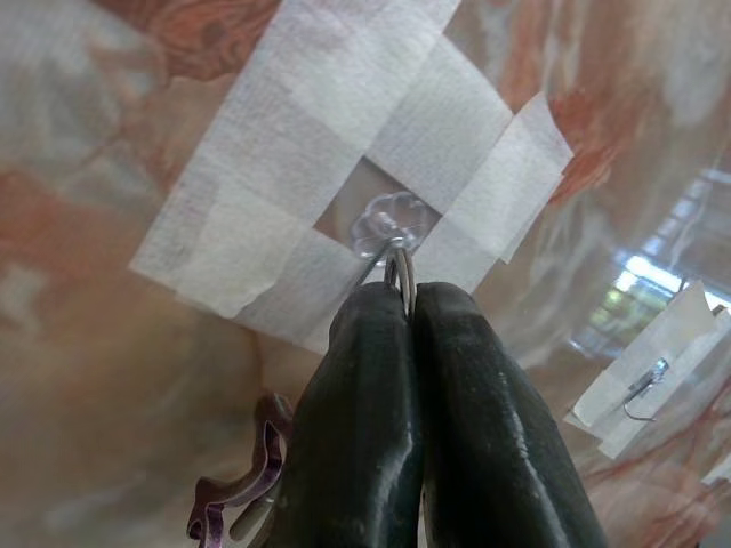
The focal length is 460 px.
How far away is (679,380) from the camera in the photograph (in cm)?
26.7

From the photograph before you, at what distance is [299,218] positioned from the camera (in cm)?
11.5

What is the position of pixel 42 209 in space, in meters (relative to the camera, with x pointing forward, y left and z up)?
(0.090, 0.062, 0.012)

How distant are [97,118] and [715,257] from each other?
0.857 ft

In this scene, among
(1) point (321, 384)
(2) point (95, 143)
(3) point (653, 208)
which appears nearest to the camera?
(1) point (321, 384)

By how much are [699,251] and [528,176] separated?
129mm

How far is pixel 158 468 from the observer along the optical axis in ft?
0.45

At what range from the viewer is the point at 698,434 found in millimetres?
337

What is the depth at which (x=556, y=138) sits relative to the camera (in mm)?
138

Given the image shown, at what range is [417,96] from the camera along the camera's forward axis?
11.2 cm

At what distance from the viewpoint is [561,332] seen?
7.61 inches

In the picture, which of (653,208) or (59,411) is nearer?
(59,411)

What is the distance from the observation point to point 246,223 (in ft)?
0.36

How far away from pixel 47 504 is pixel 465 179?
0.15m

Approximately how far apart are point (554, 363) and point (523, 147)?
11.0 centimetres

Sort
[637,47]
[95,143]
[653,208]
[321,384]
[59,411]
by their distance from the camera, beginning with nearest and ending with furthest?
1. [321,384]
2. [95,143]
3. [59,411]
4. [637,47]
5. [653,208]

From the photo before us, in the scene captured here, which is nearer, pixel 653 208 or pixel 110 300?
pixel 110 300

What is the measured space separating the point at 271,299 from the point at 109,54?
0.07 meters

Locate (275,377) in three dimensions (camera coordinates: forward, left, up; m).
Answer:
(0.137, 0.026, -0.032)

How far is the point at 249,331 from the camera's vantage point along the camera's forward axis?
0.12 meters

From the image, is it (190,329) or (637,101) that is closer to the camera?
(190,329)

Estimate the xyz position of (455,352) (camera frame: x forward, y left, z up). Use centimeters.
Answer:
(6.7, -1.4, -1.2)

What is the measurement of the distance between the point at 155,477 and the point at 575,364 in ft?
0.58
